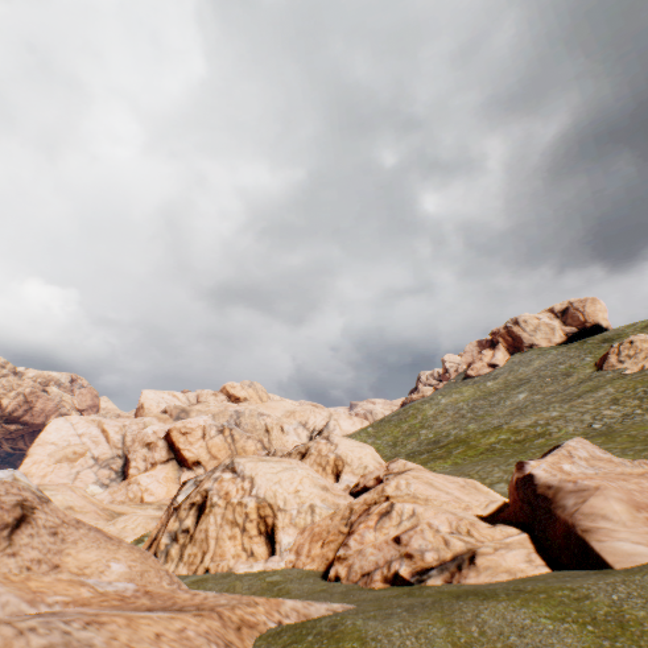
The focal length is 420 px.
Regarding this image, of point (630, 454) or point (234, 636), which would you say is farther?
point (630, 454)

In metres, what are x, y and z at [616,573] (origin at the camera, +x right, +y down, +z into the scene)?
(4.68, 4.09, 6.81)

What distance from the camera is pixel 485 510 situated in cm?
1852

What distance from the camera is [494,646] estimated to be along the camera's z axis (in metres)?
4.83

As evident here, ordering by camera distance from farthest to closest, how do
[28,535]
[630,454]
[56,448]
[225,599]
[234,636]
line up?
[56,448]
[630,454]
[28,535]
[225,599]
[234,636]

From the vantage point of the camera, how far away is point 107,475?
73.7 meters

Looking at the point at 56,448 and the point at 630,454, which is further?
the point at 56,448

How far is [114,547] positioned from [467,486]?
17.8 meters

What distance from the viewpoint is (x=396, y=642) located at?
514cm

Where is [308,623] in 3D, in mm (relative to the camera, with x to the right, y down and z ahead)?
(-268, 4923, 6403)

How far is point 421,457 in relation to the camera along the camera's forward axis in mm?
54104

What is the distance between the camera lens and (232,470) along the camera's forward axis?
23512 millimetres

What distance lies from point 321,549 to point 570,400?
56.8 m

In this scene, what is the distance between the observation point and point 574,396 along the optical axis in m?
63.8

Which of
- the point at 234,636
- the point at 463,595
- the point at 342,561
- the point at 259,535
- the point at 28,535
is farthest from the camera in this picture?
the point at 259,535

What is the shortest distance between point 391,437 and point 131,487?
153 ft

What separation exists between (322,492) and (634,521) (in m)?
15.6

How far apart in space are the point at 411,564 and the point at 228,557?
11.3m

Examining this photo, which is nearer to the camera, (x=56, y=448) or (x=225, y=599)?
(x=225, y=599)

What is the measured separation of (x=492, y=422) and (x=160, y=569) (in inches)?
2477

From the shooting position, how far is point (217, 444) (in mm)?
72749

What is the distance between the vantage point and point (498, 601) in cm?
606

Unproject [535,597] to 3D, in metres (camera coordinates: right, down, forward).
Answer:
(2.96, 3.92, 5.86)
